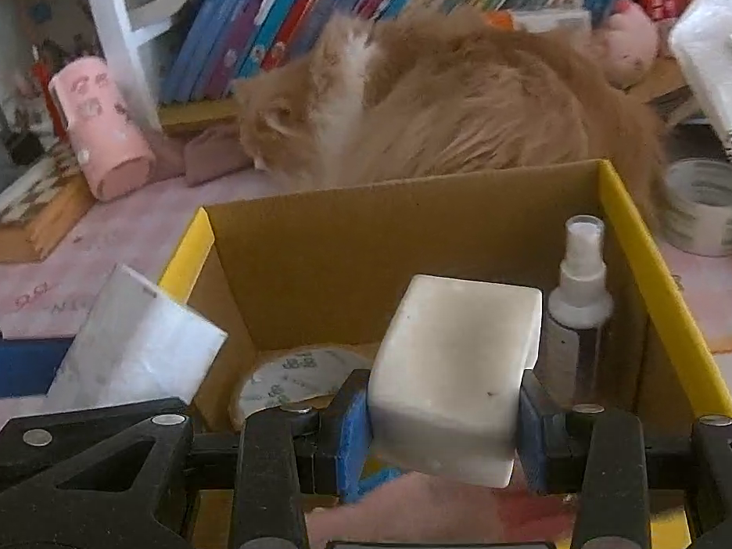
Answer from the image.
Tell me whether the fluffy ginger cat is left or right of the spray bottle in the image. left
Is the white block at (459, 345) narrow enough for a parallel gripper with a 1.6 cm stroke? Reply YES or NO. NO
does moving the white block at (459, 345) to the spray bottle mean bringing it closer to the camera or farther from the camera? farther
Judging by depth from the camera, is the white block at (459, 345) farther or closer than the fluffy ginger cat? closer
What horizontal direction, left or right, takes the white block at (459, 345) to the spray bottle in this picture? right
Moving the spray bottle toward the fluffy ginger cat: up or down, as seen in the picture? up
